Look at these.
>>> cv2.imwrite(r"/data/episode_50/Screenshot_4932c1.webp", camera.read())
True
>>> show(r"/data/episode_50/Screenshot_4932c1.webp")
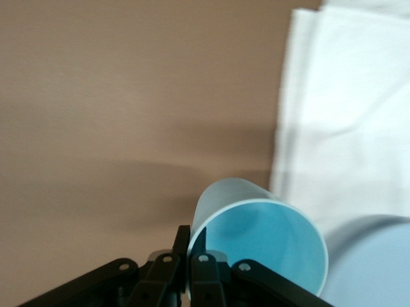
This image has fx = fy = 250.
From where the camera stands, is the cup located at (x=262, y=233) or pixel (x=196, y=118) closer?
The cup located at (x=262, y=233).

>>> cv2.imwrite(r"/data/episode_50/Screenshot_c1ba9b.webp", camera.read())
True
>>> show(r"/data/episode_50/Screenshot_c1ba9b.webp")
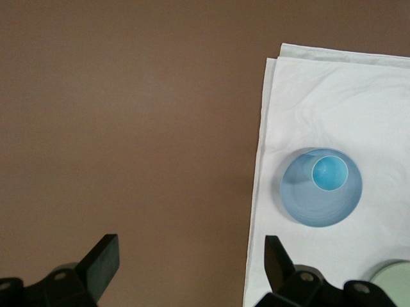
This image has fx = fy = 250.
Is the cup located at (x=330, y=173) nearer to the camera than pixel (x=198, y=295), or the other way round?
The cup located at (x=330, y=173).

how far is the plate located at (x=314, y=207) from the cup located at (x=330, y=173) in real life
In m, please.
Roughly 0.101 metres.

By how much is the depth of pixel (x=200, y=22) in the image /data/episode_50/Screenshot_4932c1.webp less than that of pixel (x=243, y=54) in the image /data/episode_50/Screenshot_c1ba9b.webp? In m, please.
0.343 metres.

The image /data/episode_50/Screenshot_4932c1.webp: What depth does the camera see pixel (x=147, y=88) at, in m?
Roughly 0.246 metres.

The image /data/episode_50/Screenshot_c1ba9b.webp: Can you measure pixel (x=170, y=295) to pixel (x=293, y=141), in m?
Roughly 0.529 metres.

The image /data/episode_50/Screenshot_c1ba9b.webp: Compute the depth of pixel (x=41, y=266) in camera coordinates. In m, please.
Roughly 0.678 metres.

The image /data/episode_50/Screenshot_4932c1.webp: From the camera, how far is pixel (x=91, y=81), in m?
Roughly 0.241 metres.

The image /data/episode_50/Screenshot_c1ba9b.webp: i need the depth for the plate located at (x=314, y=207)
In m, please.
Roughly 0.622 metres.

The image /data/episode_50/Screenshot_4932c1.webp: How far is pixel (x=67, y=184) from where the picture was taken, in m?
Roughly 0.254 metres.

